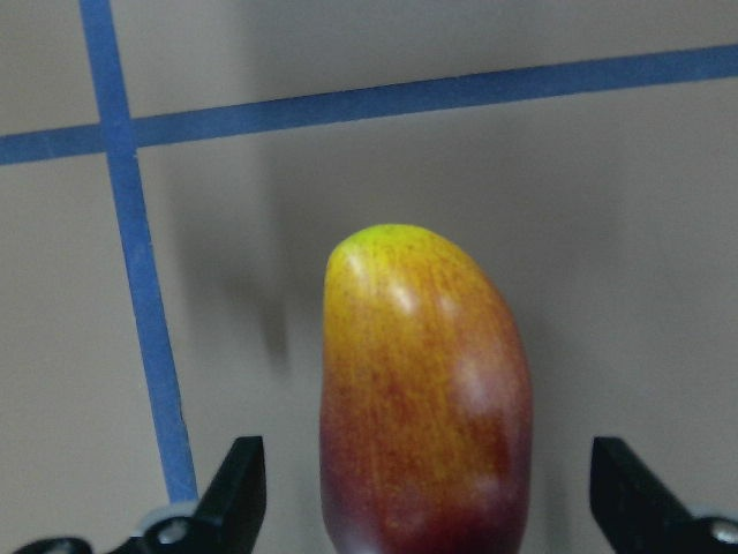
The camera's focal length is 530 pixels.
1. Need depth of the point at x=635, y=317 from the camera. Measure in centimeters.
Estimated at 19 cm.
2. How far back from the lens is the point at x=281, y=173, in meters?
The point at x=281, y=173 sits about 0.18 m away.
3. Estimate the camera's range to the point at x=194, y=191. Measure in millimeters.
The depth is 180 mm.
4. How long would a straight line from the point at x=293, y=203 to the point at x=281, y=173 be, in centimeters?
Somewhere around 1 cm.
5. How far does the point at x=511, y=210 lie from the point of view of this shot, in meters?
Maybe 0.18 m.
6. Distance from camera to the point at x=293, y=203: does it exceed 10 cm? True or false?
True.
